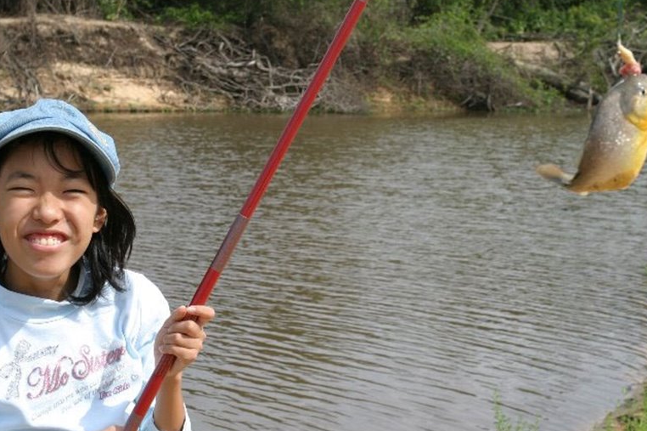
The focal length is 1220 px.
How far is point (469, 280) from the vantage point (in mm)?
10043

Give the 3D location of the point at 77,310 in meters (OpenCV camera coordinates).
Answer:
(-0.47, 0.18, 2.33)

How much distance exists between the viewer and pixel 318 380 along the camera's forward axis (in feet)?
23.7

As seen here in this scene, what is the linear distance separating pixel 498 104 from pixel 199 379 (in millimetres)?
22734

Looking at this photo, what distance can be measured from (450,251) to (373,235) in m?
0.90

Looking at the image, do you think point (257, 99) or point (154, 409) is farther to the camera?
point (257, 99)

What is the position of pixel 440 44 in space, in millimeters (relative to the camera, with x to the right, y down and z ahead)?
(2814, -4114, 29416)

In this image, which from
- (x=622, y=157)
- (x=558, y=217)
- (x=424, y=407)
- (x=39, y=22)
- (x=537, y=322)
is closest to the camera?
(x=622, y=157)

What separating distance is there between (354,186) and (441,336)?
683 centimetres

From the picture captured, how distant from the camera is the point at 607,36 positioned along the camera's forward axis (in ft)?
99.7

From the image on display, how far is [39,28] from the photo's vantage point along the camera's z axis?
2558 cm

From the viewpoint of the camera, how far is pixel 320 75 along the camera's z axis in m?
2.33

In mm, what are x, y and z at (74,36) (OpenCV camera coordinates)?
(-5273, -3791, 25818)

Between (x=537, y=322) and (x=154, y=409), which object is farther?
(x=537, y=322)

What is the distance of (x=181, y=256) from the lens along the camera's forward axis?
10392 millimetres

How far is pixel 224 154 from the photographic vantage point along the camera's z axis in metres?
18.0

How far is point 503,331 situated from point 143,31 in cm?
1982

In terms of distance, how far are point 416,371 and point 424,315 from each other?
1353 mm

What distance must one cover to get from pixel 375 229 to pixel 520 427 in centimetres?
607

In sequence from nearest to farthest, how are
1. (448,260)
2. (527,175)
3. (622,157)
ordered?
(622,157), (448,260), (527,175)

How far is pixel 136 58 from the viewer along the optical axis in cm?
2626

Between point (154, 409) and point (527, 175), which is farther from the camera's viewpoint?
point (527, 175)

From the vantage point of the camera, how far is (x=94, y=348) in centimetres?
231
